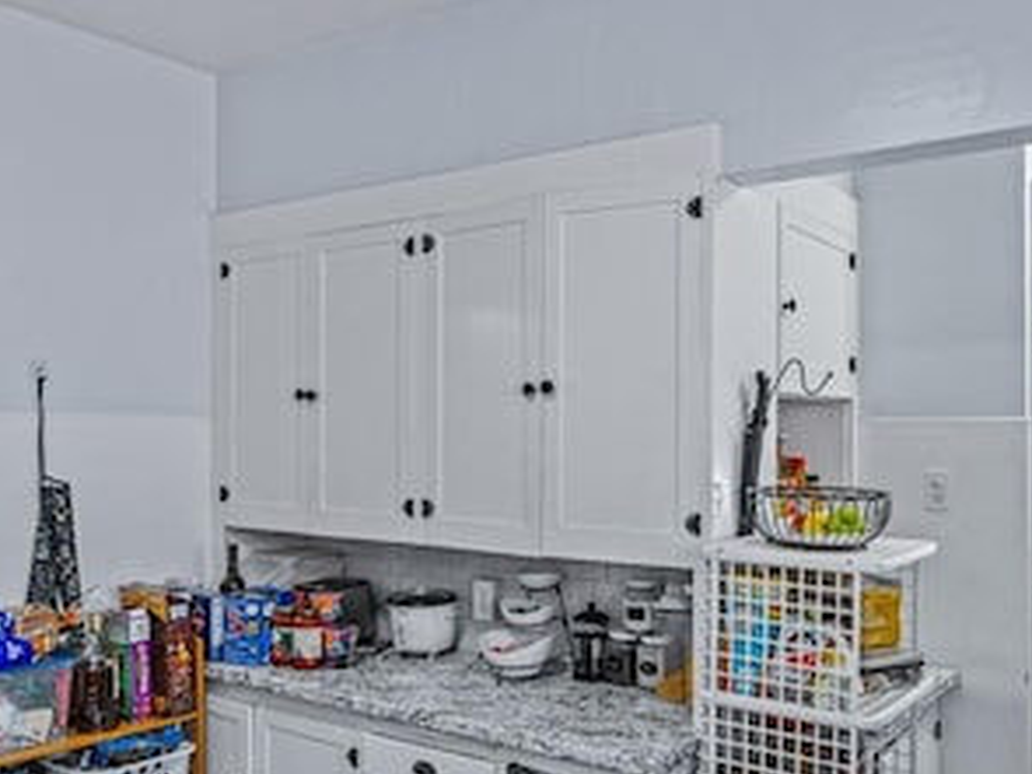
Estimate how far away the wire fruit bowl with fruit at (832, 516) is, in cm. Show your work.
Endpoints: (755, 516), (891, 516)
True size ≈ 29.2 cm
Size in the image = 891 − 755 = 136 px
Focal length ≈ 1080 px
Distance from the camera = focal length × true size / size in the image = 1080 × 29.2 / 136 = 231.9 cm
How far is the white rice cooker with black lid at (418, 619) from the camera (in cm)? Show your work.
Endpoints: (387, 623), (460, 623)
True size ≈ 21.6 cm
Size in the image = 460 − 387 = 73 px
Distance from the camera = focal length × true size / size in the image = 1080 × 21.6 / 73 = 319.6 cm
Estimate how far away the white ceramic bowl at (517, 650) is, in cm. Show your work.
Endpoints: (479, 652), (555, 652)
True size ≈ 20.6 cm
Size in the image = 555 − 479 = 76 px
Distance from the camera = focal length × true size / size in the image = 1080 × 20.6 / 76 = 292.7 cm
